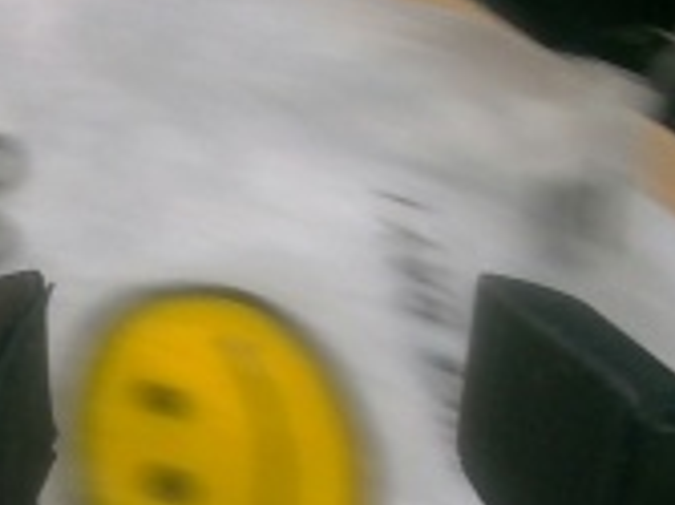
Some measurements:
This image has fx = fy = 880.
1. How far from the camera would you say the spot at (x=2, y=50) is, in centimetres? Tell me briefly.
About 33.3cm from the camera.
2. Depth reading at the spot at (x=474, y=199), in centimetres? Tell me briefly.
36.0cm.
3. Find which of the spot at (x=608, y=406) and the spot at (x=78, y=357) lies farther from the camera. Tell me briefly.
Farther: the spot at (x=78, y=357)
